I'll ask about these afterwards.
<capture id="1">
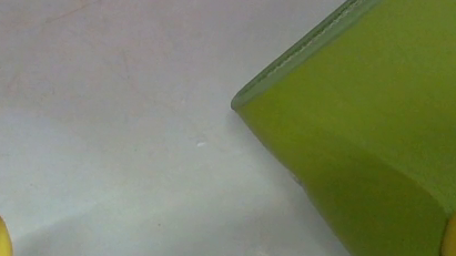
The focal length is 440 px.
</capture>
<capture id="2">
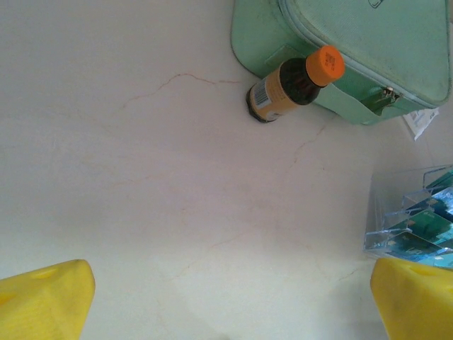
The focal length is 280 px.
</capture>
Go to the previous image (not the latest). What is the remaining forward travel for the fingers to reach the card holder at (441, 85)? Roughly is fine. 7 millimetres
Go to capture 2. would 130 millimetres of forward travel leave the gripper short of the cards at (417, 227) yep
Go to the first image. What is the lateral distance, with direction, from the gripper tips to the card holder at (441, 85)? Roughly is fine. right by 42 millimetres
